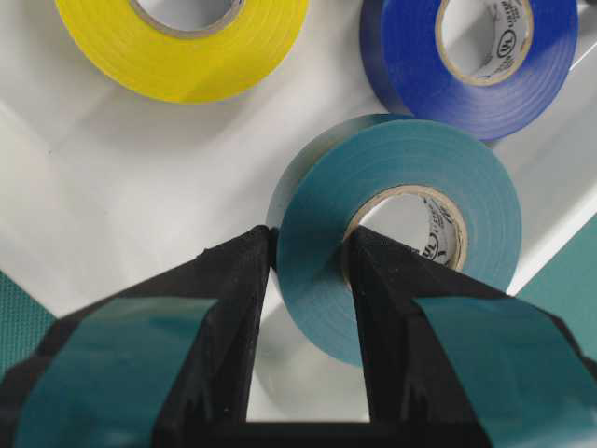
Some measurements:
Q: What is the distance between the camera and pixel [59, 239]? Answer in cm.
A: 17 cm
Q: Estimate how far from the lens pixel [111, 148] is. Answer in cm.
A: 20 cm
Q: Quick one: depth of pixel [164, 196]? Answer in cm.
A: 21 cm
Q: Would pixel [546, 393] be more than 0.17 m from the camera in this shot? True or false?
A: false
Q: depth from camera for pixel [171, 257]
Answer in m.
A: 0.21 m
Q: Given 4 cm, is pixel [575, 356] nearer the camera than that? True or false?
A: false
